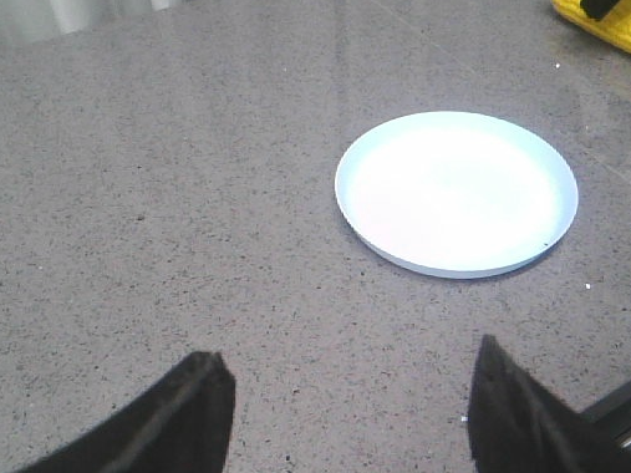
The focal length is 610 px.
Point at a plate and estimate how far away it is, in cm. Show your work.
Location: (459, 196)
Opposite edges: (336, 195), (576, 195)
Span in the image = 576 - 336 = 240 px
Real span ≈ 17.9 cm
Distance = focal length · real span / span in the image = 610 · 17.9 / 240 = 45.5 cm
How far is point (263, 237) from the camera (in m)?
0.457
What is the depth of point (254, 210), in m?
0.478
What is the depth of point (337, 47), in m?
0.645
